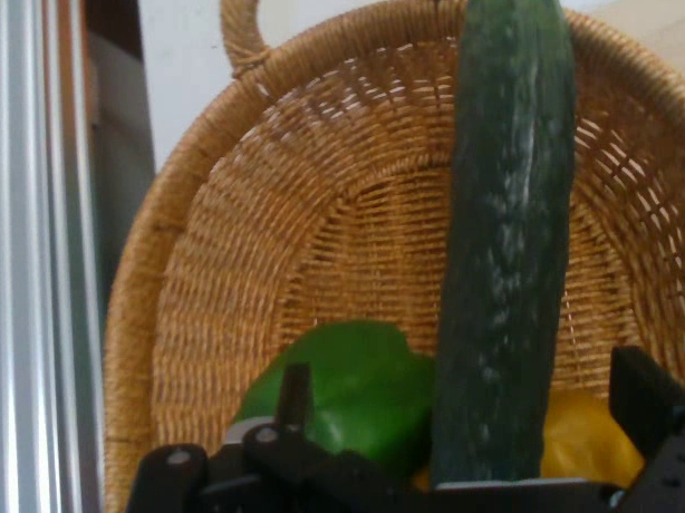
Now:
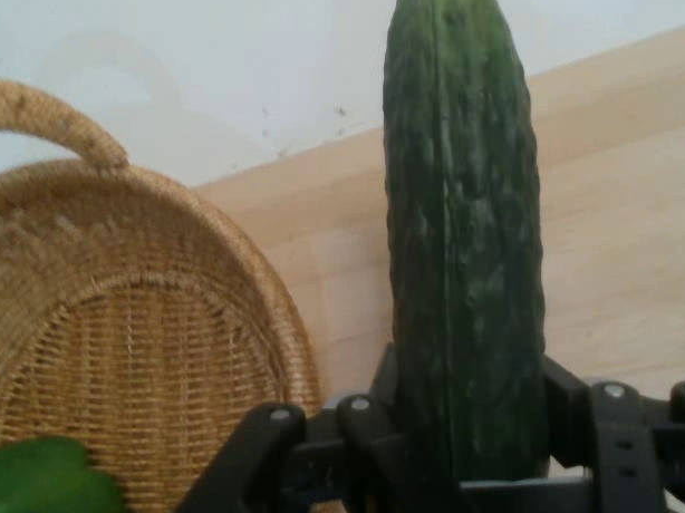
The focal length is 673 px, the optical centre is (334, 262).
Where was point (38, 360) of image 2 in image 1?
[317, 257]
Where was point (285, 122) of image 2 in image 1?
out of view
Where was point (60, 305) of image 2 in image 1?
[337, 197]
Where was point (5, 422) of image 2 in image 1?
[283, 325]
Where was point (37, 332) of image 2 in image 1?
[313, 229]
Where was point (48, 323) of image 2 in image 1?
[325, 218]
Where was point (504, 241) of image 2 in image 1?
moved
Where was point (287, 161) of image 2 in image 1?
[596, 12]
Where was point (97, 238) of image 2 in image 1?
[382, 117]
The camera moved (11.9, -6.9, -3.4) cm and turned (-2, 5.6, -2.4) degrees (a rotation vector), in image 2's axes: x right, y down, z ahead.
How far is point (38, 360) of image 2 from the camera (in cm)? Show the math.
Match in image 1: (317, 257)
Lens distortion: small
With the camera's turn undone = (317, 257) rotated by (2, -5.6, 2.4) degrees = (251, 231)
Shift in x = 251 - 38 = 213 px
Pixels from centre = 251 - 334 = -83 px
Depth = (focal length * move right - pixels from centre * move ahead) / shift = (673 * 11.9 - (-83) * (-3.4)) / 213 = (8008.7 - 282.2) / 213 = 7726.5 / 213 = 36.3 cm
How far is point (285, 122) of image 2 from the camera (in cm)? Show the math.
Match in image 1: out of view, so can't triangulate
Depth by eye ≈ 37.9 cm
